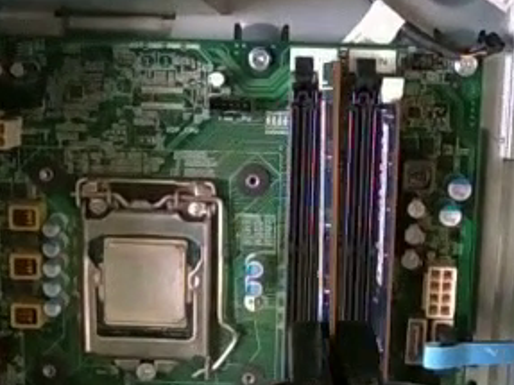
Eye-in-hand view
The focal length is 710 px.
Is the processor socket @ column 154, row 233 small enough across to fit a 0.068 metres opening?
[A] Yes
[B] No
A
